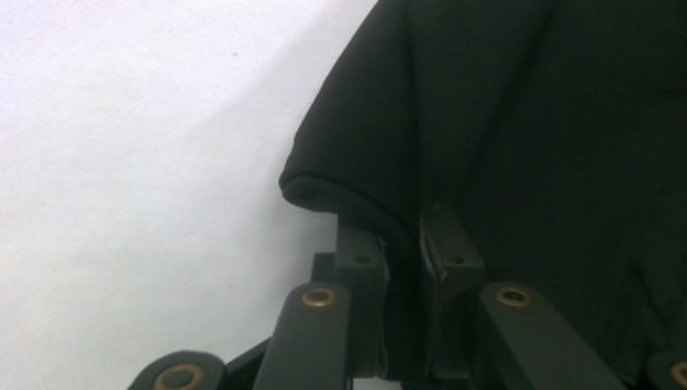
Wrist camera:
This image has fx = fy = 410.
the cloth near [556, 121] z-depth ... 0.123 m
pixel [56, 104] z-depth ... 0.102 m
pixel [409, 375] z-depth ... 0.089 m
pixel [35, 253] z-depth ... 0.099 m
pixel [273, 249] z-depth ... 0.112 m
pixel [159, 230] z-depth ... 0.106 m
